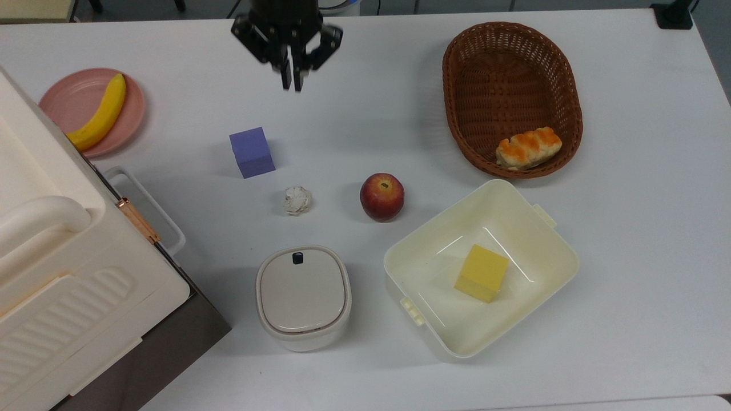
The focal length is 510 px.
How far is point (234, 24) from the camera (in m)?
0.582
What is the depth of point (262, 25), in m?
0.576
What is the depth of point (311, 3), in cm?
53.8
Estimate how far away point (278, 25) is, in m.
0.572
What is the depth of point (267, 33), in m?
0.574
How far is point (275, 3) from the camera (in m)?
0.517
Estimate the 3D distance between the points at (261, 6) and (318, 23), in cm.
6.8
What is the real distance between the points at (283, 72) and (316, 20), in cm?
9.5
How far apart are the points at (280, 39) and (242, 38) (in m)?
0.047
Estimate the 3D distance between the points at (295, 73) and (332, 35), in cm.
7.8
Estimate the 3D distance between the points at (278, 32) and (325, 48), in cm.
5.6
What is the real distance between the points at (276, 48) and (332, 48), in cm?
6.6
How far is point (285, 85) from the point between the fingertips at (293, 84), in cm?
1.4
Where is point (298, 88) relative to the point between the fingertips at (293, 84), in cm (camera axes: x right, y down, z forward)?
0.9, 0.8, -1.1
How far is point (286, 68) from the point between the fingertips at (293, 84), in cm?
2.7
